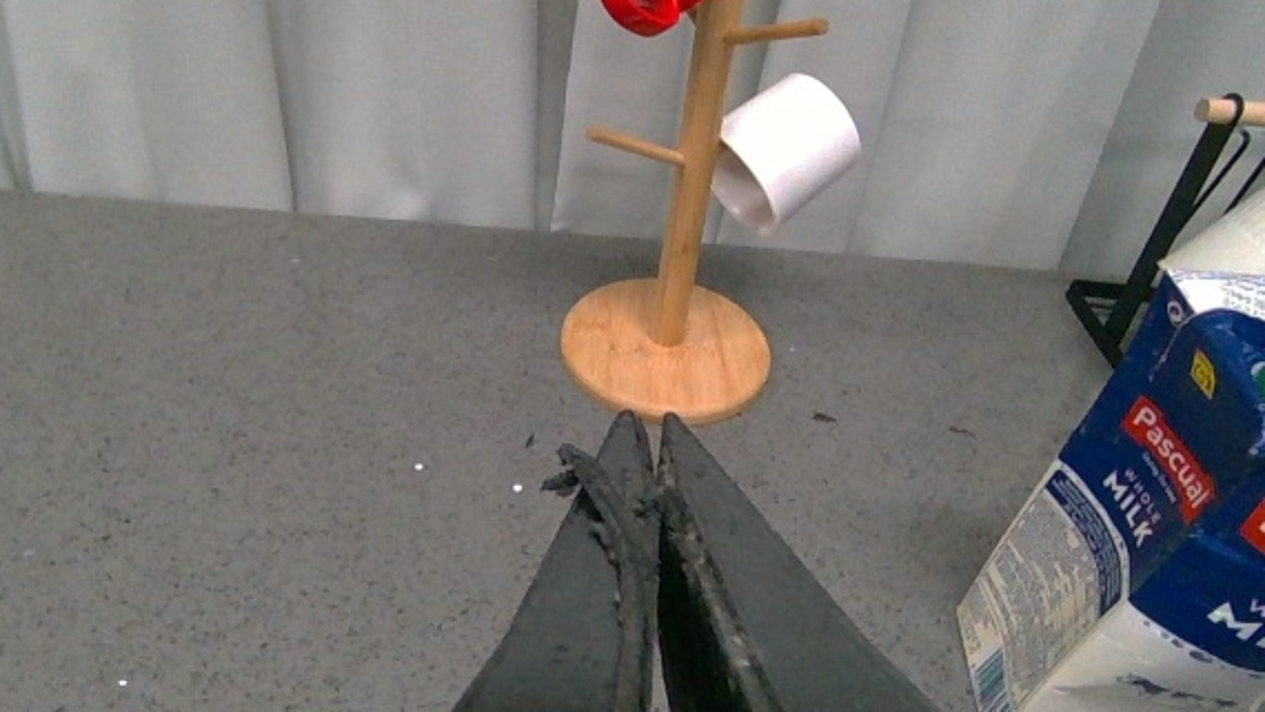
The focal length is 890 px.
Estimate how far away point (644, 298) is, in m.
0.585
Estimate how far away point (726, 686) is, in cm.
6.9
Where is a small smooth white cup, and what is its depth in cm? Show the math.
Pixel: (788, 140)
Endpoints: (743, 105), (815, 195)
Size in pixels = √((815 - 743)² + (195 - 105)²) = 115 px
Real size ≈ 6.3 cm
Depth = focal length · real size / size in pixels = 890 · 6.3 / 115 = 48.8 cm
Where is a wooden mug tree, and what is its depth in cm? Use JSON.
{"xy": [655, 347], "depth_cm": 54.4}
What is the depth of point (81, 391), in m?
0.498
